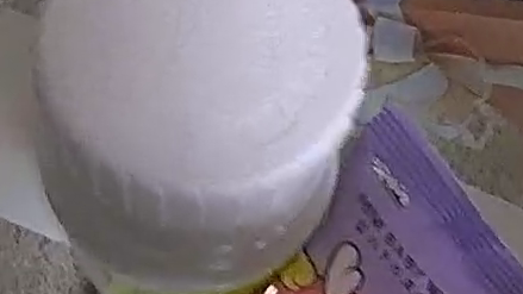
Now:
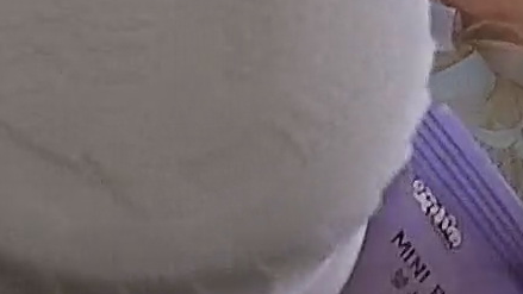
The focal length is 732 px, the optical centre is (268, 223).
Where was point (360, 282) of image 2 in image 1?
[331, 226]
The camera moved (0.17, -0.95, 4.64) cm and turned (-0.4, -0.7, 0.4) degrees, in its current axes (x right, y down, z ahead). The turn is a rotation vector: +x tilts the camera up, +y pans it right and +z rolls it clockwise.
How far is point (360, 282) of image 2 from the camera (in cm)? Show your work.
In image 1: (331, 226)
Lens distortion: small
Without the rotation = (331, 226) rotated by (0.4, 0.7, -0.4) degrees = (340, 220)
Parallax in y = 220 - 282 = -62 px
Pixels from centre = 220 - 223 = -3 px
Depth = (focal length × move down - pixels from centre × move ahead) / parallax = (732 × (-0.95) - (-3) × 4.64) / (-62) = (-695.4 - (-13.92)) / (-62) = -681.48 / (-62) = 11.0 cm
